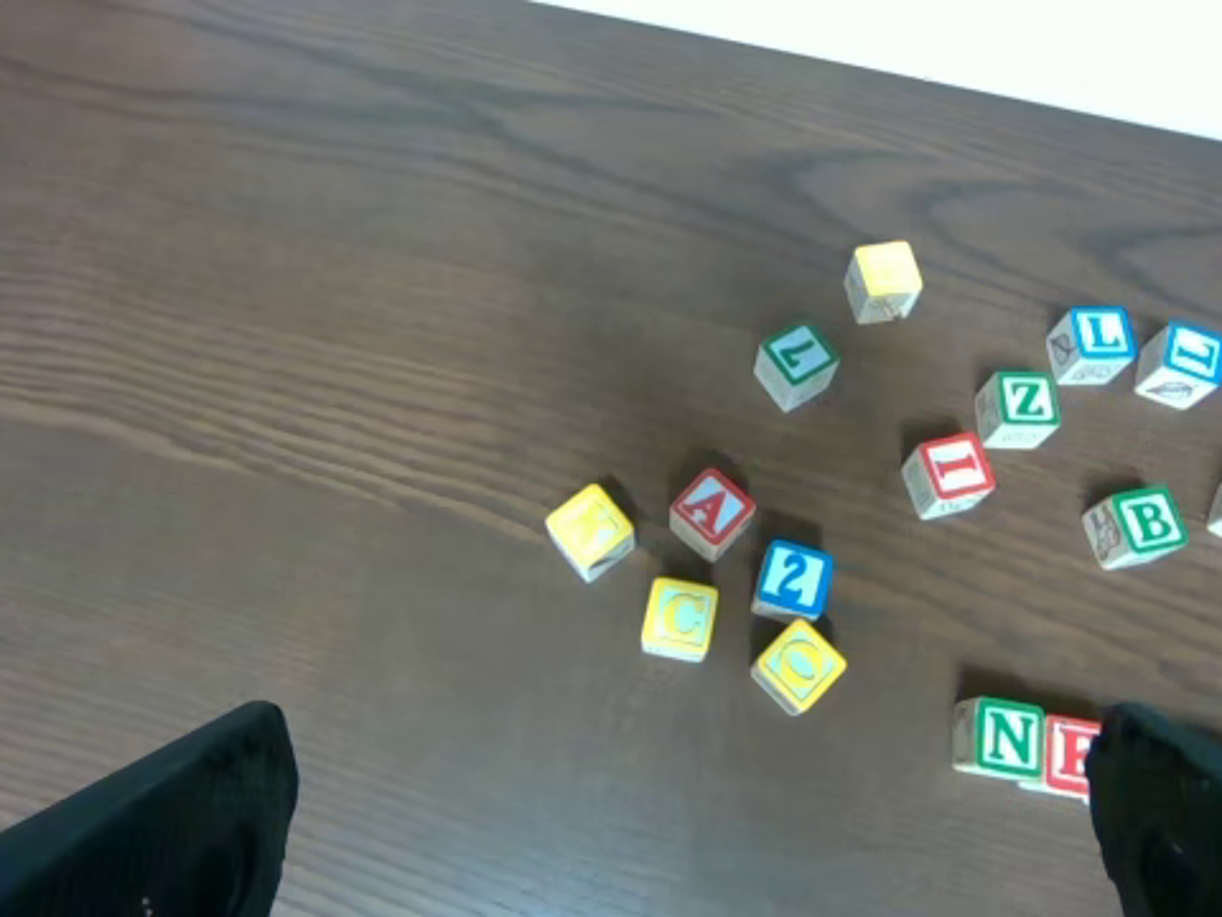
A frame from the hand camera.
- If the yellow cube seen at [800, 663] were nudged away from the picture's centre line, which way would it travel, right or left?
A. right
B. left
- A
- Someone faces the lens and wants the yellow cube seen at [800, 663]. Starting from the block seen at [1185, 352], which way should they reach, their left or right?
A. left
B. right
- B
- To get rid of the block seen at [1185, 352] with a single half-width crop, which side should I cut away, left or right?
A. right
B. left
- A
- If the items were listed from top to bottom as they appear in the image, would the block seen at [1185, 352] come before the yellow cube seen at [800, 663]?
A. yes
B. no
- A
